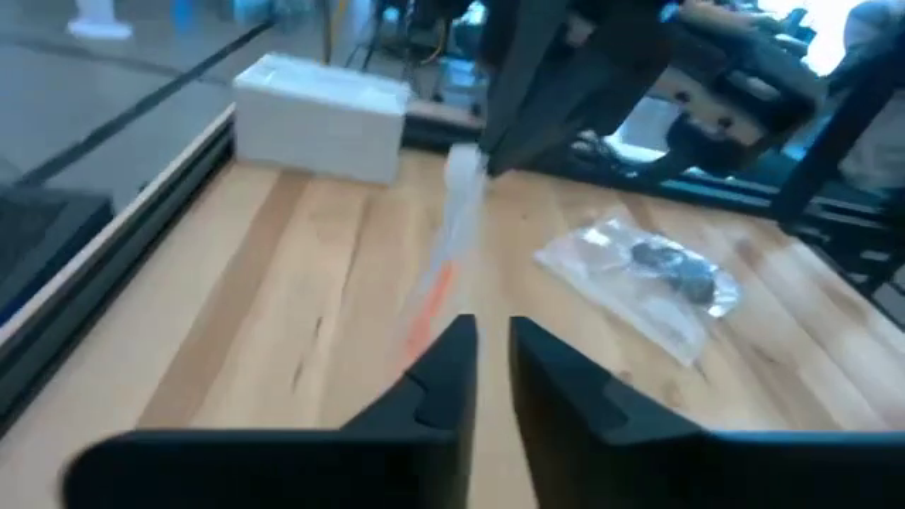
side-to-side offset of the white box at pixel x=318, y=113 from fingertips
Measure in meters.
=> left 0.141 m
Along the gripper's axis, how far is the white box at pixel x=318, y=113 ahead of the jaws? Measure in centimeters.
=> about 35.3 cm
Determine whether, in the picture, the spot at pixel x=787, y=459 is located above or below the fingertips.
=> below
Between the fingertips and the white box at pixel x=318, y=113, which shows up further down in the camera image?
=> the fingertips
